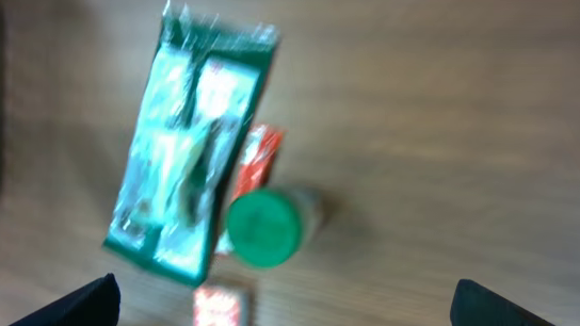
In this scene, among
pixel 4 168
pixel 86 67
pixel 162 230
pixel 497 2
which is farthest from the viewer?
pixel 4 168

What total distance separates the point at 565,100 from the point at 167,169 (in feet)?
1.184

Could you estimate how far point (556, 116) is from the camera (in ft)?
0.928

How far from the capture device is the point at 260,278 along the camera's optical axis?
1.235 feet

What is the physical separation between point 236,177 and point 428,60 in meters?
0.223

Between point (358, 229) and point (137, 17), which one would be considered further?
point (137, 17)

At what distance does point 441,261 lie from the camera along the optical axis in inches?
12.41

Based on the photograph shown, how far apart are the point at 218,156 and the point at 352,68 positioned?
0.537 ft

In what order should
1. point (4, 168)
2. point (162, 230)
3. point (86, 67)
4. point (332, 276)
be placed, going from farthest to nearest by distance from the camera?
point (4, 168)
point (86, 67)
point (162, 230)
point (332, 276)

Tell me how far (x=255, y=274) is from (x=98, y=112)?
0.943 ft

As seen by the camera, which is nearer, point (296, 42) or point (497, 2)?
point (497, 2)

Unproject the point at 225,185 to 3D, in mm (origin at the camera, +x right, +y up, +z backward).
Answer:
(-72, -26, -385)

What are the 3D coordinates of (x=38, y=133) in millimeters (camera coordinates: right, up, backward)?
(-354, 41, -480)

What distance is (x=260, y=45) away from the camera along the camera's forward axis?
359 millimetres

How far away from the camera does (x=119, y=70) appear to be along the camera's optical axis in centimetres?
42.6

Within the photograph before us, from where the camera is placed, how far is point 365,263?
1.110 feet

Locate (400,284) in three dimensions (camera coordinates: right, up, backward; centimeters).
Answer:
(10.5, -11.7, -32.8)

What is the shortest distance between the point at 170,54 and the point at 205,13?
60 mm

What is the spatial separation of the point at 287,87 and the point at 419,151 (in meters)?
0.144

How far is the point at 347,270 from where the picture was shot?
34.5cm

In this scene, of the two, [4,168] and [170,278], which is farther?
[4,168]

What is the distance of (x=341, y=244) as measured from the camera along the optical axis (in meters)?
0.345

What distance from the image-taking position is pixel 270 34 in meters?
0.358
